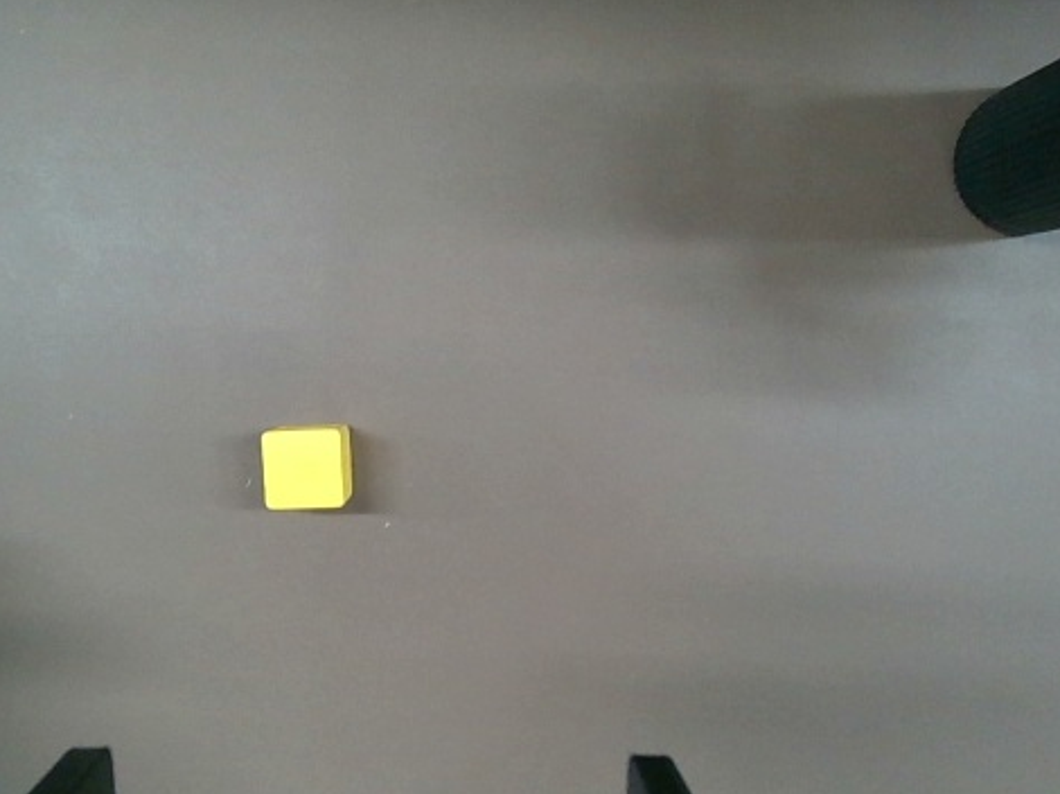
Looking through the camera, the dark cylinder located at <1054, 152> is about 17.6 in away.
For the yellow block, the width is 2.1 in.
The camera sees the yellow block at a depth of 21.4 in.
